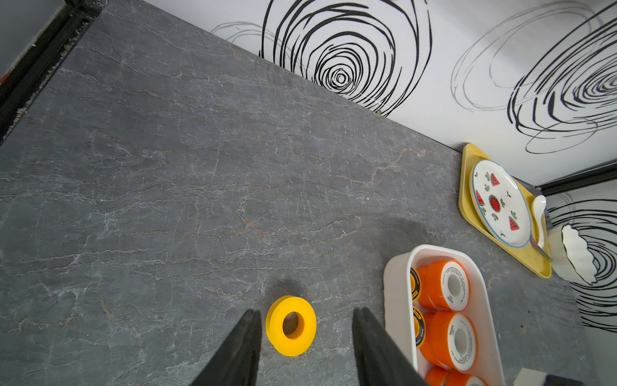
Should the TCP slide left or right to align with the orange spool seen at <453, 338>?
Right

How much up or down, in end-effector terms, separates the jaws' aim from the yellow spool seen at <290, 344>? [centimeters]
16.5 cm down

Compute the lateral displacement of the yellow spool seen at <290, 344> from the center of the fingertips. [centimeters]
1.8 cm to the left

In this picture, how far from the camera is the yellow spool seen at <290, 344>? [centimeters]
About 24.6 cm

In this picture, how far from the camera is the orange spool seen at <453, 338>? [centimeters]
About 30.5 cm

